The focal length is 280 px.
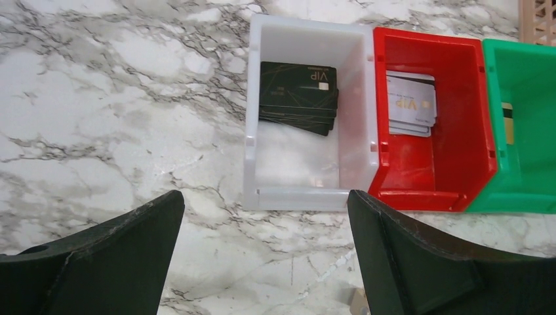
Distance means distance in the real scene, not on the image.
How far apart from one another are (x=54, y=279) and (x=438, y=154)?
0.368 m

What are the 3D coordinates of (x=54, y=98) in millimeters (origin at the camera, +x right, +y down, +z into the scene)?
(-244, -67, 302)

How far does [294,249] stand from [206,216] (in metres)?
0.101

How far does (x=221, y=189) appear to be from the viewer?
0.309 m

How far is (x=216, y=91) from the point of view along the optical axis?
12.91 inches

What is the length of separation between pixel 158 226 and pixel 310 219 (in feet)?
0.726

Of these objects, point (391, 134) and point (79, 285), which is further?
point (391, 134)

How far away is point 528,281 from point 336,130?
295 mm

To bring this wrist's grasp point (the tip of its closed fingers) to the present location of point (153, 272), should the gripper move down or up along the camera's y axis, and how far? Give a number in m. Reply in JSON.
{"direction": "down", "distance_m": 0.025}

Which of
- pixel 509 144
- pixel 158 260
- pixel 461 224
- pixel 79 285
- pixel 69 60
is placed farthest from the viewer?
pixel 509 144

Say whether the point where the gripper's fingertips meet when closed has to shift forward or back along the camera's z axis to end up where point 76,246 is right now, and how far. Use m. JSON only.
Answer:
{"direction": "back", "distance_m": 0.074}

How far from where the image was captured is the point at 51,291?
61mm

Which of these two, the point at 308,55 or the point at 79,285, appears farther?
the point at 308,55

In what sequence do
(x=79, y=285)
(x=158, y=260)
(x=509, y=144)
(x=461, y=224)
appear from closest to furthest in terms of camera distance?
(x=79, y=285), (x=158, y=260), (x=461, y=224), (x=509, y=144)

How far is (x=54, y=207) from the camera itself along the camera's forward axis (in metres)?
0.284

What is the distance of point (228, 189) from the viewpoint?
310mm

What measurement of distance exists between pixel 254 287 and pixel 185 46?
0.283 m

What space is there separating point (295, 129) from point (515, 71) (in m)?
0.267

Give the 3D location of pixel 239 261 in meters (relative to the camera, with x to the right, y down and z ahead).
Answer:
(-0.043, 0.106, 0.299)

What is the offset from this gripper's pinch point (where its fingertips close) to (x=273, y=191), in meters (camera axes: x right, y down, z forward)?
(0.001, 0.010, 0.123)

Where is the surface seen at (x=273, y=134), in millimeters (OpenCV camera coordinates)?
(-9, -30, 326)

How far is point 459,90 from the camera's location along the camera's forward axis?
0.309m

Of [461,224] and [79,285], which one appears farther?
[461,224]

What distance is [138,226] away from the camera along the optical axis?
0.099 m

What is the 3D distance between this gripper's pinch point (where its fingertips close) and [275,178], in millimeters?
169

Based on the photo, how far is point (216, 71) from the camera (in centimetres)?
33.2

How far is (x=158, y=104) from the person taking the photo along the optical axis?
0.316 metres
